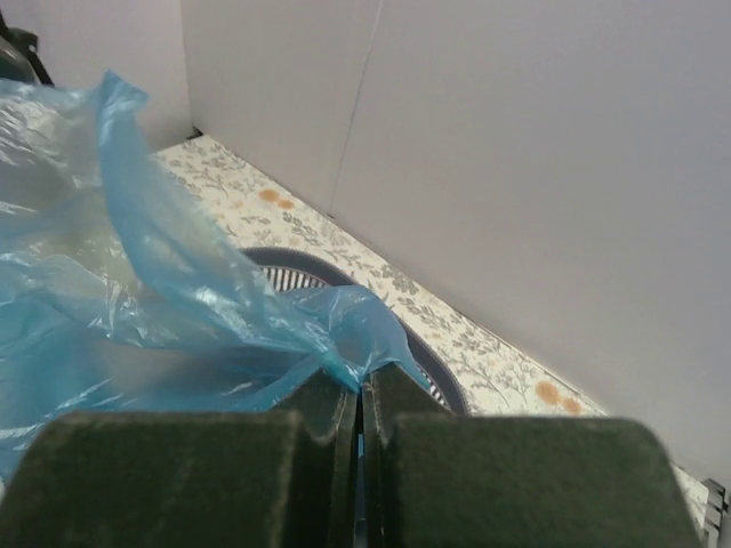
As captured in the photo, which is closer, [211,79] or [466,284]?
[466,284]

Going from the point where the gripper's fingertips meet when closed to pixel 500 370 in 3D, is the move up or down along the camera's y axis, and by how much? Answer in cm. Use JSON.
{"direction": "down", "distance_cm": 12.6}

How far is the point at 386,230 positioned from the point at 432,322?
186 millimetres

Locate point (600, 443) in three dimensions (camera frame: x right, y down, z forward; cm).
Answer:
(1.7, 1.2, 3.3)

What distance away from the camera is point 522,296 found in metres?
0.709

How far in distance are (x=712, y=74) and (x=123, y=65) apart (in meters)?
0.886

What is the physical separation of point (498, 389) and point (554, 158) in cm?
34.6

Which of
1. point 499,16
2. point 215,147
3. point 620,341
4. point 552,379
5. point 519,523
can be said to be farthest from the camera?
point 215,147

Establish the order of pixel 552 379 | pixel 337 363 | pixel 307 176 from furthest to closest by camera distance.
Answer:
pixel 307 176 → pixel 552 379 → pixel 337 363

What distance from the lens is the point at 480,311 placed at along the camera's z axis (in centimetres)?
77.3

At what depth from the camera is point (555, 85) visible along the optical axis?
53.2 cm

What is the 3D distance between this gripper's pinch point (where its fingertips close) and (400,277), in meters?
0.658

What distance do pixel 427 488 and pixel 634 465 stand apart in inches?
0.59

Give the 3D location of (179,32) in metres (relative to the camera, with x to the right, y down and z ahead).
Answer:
(-0.363, -0.481, 0.866)

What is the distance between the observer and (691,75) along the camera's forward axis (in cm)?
45.4

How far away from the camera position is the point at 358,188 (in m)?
0.801

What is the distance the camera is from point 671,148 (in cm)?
49.5

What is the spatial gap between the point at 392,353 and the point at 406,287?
675 millimetres

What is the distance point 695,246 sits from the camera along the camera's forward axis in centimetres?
52.7

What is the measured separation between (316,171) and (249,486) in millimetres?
844

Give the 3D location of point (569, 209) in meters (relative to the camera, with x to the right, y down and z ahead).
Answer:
(0.272, -0.093, 0.597)

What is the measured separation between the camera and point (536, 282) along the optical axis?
2.234 feet

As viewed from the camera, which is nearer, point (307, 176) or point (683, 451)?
point (683, 451)

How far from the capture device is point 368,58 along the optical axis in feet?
2.176

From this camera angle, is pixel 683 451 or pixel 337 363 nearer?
pixel 337 363

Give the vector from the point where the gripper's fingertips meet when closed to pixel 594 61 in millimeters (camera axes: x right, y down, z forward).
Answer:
(257, -263, 347)

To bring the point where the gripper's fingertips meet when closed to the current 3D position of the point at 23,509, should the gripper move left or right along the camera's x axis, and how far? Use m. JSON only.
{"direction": "left", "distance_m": 0.022}
